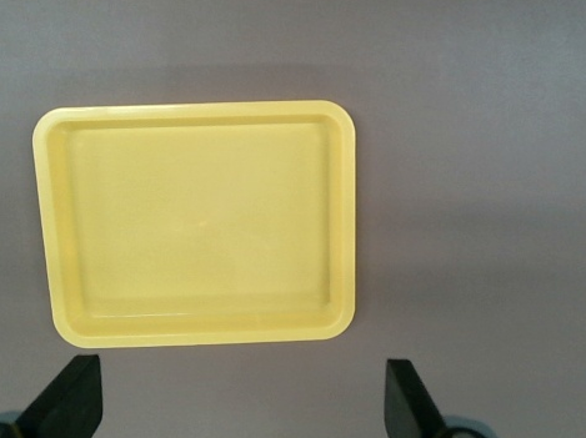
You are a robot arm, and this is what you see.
[request] How far is it from the fingertips to the yellow tray near (198, 221)?
[reply] The yellow tray near (198, 221) sits 38.8 cm from the gripper's fingertips.
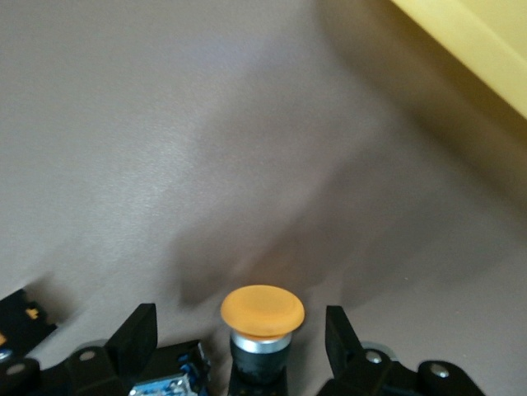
[request] How far is it from the fingertips to the orange-yellow cap near (264, 311)?
[reply] The orange-yellow cap near (264, 311) sits 2.4 cm from the gripper's fingertips.
